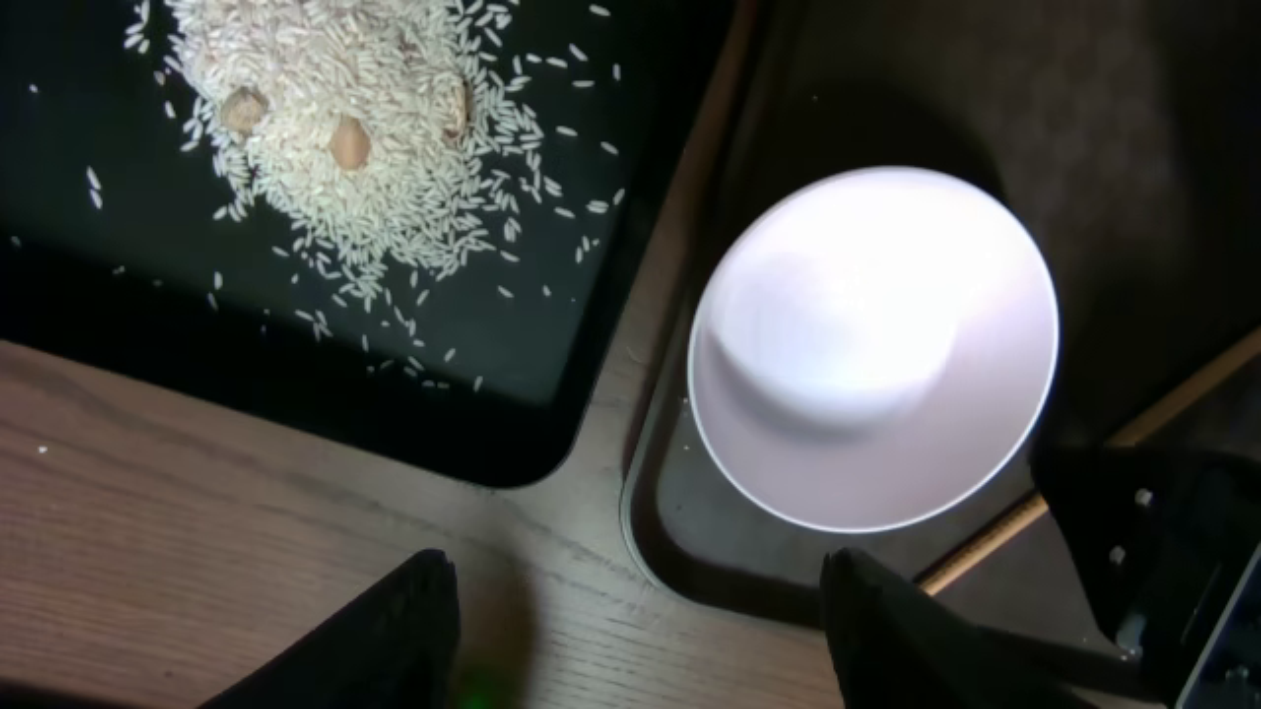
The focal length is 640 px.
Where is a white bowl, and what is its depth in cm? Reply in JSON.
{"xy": [873, 351], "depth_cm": 24.4}
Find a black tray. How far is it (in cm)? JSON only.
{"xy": [99, 316], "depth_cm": 23.1}
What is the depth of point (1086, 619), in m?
0.289
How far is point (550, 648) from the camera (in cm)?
28.4
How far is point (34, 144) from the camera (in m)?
0.216
